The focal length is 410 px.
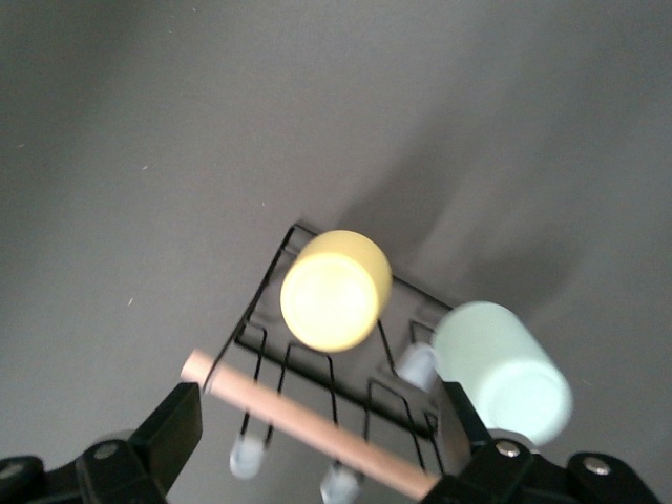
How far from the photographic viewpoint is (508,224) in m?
0.378

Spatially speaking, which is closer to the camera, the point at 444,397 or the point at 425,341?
the point at 444,397

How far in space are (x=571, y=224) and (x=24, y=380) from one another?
0.558 meters

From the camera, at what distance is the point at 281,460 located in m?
0.427

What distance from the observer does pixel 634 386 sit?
1.351 ft

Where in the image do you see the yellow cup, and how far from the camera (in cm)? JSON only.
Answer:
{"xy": [333, 291], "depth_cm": 22.6}

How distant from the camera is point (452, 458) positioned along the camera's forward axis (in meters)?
0.131

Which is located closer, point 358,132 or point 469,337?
point 469,337

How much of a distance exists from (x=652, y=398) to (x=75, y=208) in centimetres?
59.9

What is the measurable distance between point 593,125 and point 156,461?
0.412 metres

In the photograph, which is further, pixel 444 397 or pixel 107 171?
pixel 107 171

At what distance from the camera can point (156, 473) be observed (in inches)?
4.60

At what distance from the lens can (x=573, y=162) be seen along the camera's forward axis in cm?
36.8

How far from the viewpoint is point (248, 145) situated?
362 millimetres

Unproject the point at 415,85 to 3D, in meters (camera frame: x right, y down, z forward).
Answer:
(0.067, -0.147, 0.353)

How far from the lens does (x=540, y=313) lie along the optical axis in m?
0.396

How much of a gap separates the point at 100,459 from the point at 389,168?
1.028 ft

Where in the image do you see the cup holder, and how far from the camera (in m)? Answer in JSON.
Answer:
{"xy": [315, 358], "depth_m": 0.404}

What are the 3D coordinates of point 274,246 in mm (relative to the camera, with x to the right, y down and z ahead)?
(-60, -7, 381)
